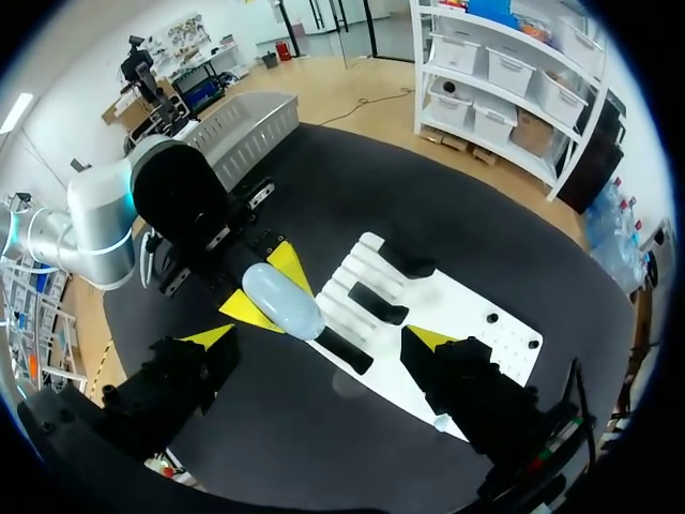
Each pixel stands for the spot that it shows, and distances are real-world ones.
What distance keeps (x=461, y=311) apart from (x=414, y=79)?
2.741 metres

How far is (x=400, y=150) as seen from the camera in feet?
1.181

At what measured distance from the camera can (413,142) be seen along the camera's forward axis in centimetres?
141.4

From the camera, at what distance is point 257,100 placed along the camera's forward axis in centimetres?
46.4

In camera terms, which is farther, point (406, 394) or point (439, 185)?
point (439, 185)

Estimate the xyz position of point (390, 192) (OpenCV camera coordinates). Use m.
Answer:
(0.091, -0.086, 0.323)

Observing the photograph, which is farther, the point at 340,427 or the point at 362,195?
the point at 362,195

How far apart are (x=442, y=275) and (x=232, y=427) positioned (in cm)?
33.7

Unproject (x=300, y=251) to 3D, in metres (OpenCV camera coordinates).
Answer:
(-0.039, 0.002, 0.308)

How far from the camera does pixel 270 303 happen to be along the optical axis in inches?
4.25

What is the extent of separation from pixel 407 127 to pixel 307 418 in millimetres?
1837

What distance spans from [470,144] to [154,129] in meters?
2.995

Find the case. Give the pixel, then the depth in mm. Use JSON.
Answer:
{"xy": [283, 300], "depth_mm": 108}

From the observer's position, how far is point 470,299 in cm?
22.7

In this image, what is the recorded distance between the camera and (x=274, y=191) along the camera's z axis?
1.213ft

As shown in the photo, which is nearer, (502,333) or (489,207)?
(502,333)

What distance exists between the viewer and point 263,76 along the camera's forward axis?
268.6cm

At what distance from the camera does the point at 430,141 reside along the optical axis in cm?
139.1
